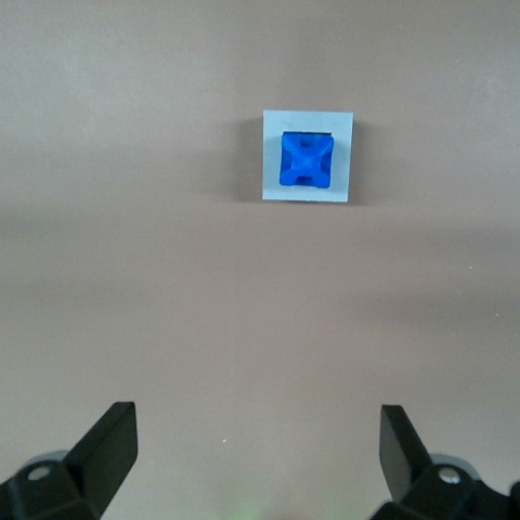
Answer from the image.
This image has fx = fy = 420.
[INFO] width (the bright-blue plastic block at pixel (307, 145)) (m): 0.088
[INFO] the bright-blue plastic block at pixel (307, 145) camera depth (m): 0.426
